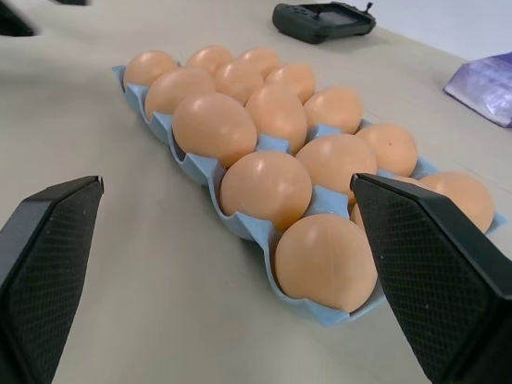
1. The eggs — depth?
7.0 in.
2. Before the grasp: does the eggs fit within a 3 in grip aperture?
Yes.
